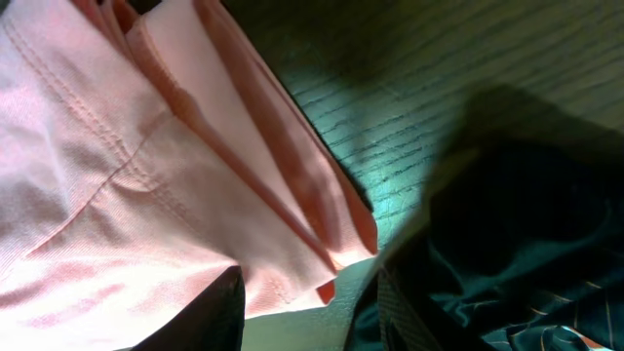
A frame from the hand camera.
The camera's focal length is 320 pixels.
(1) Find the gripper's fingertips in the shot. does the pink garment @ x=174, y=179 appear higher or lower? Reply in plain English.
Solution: The pink garment @ x=174, y=179 is higher in the shot.
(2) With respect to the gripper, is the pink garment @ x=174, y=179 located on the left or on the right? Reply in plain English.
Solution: Compared with the jaws, the pink garment @ x=174, y=179 is off to the left.
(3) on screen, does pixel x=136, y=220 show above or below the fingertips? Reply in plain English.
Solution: Pixel x=136, y=220 appears above the fingertips in the photo.
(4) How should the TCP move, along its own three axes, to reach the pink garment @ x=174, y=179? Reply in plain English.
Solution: The hand-frame displacement from the fingertips to the pink garment @ x=174, y=179 is 4.4 cm to the left, 2.7 cm up and 2.0 cm forward.
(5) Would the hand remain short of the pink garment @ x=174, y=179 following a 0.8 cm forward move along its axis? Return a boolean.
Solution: true
